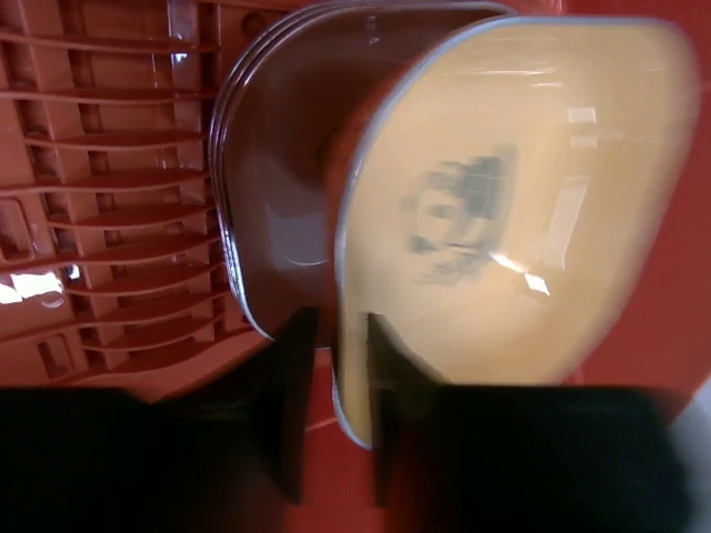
**Question:** How far is the point at (x=619, y=110) from where the picture was taken? Roughly is fine.
**Answer:** 170 mm

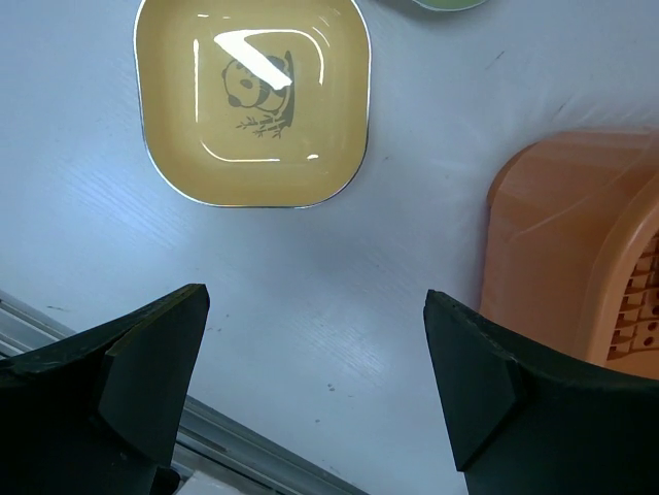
**Question:** How far is the point at (x=81, y=454) from where the picture was taken? Roughly is fine.
**Answer:** 77 mm

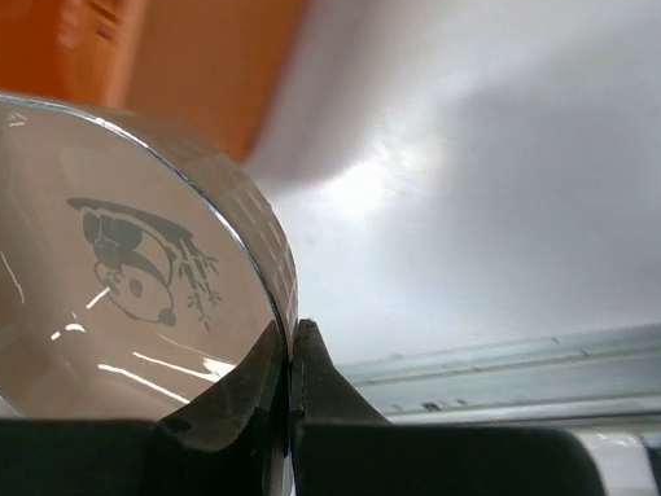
**Question:** How far is the point at (x=141, y=56) from where the picture was taken? Roughly is fine.
**Answer:** 267 mm

